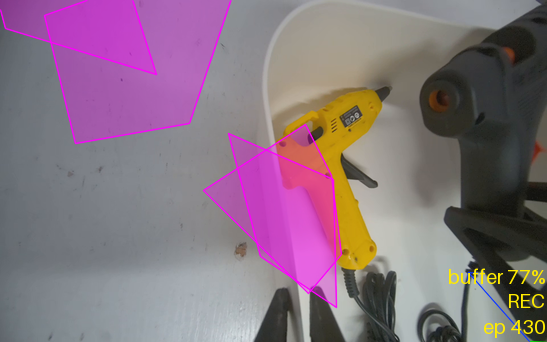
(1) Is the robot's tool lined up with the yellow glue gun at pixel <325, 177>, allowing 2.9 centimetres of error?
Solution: No.
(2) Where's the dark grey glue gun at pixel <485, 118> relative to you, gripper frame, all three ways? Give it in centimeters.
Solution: Head 11.2 centimetres right, 6.7 centimetres up and 4.4 centimetres forward.
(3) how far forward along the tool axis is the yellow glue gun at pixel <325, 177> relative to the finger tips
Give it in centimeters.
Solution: About 6.7 centimetres, forward only.
